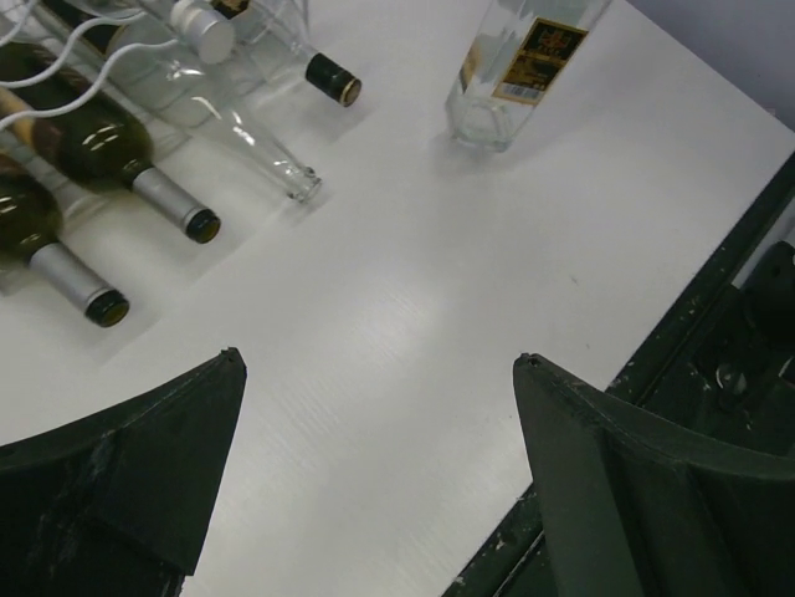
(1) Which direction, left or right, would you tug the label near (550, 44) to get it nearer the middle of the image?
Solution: left
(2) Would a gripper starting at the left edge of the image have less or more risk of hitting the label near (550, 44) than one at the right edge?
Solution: less
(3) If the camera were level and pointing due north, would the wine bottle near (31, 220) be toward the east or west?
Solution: west
